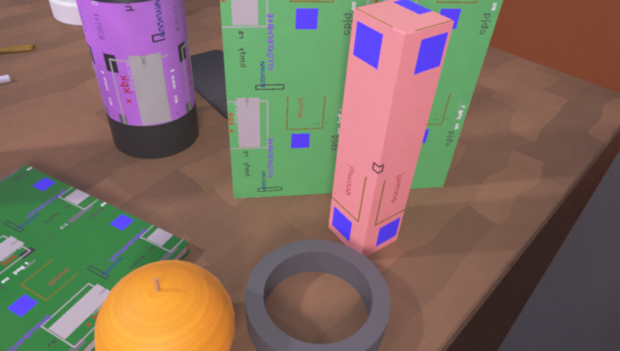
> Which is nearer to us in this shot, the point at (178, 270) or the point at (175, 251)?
Going with the point at (178, 270).
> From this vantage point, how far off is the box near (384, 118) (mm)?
That's 291 millimeters.
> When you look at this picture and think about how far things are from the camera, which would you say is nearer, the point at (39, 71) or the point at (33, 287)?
Looks like the point at (33, 287).
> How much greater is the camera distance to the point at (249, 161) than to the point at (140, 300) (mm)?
It's 146 millimeters farther away.
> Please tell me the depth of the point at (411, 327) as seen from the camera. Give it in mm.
Its depth is about 333 millimeters.
